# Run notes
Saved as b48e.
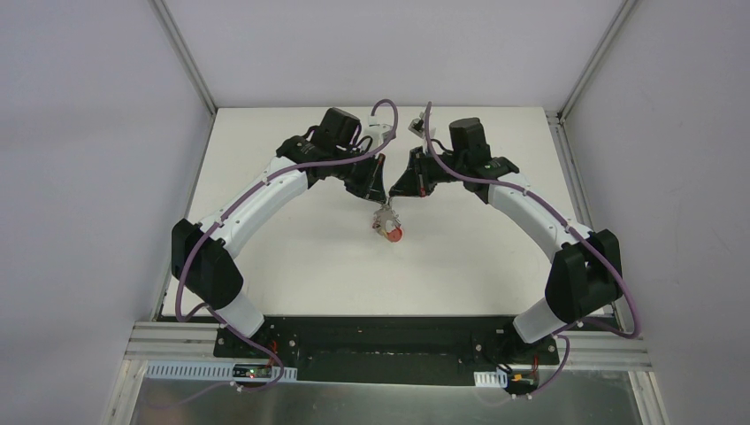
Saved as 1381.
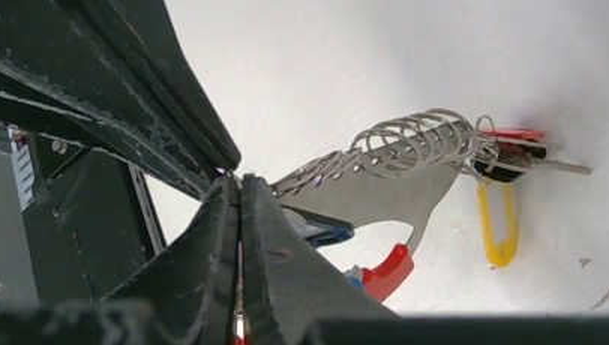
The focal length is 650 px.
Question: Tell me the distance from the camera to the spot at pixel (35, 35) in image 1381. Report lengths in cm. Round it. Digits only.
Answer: 11

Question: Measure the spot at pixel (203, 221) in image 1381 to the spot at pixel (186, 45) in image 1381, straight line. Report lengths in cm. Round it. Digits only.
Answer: 38

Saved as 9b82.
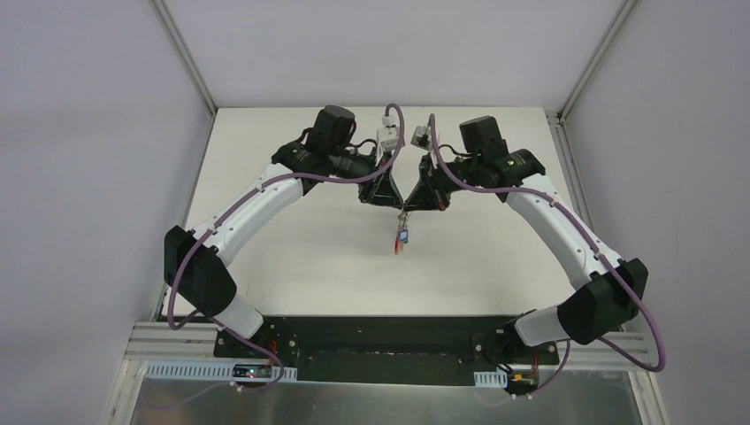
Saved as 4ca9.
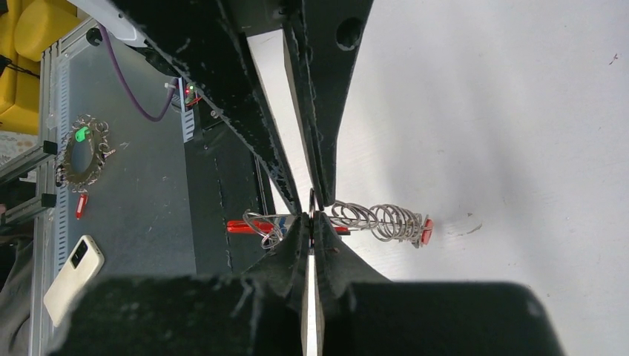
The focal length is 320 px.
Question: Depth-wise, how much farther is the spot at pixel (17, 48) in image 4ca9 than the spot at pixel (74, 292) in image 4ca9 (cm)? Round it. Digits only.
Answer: 138

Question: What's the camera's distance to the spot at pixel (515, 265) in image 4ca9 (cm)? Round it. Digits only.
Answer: 32

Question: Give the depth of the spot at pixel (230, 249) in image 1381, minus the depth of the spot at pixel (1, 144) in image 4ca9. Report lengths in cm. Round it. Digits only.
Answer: -186

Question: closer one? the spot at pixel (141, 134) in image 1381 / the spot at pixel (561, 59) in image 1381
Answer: spot at pixel (141, 134) in image 1381

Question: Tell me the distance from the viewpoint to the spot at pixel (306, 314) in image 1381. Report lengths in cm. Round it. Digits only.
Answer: 8

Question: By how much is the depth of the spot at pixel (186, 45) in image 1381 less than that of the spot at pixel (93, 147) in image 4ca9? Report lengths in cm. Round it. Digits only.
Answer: 18

